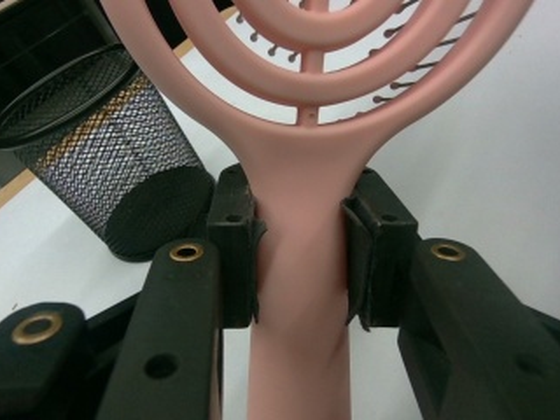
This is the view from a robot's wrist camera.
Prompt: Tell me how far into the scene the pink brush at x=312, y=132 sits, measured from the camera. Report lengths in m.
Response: I'd say 0.081 meters.

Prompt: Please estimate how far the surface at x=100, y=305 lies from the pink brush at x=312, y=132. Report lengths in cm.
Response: Around 18.7 centimeters, point to point.

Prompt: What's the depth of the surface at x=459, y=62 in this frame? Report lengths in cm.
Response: Approximately 7.4 centimeters.

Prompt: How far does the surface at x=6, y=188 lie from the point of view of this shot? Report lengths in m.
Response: The depth is 0.420 meters.

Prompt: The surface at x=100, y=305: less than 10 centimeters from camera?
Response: no

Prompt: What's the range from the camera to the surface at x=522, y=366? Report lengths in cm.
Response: That's 5.1 centimeters.

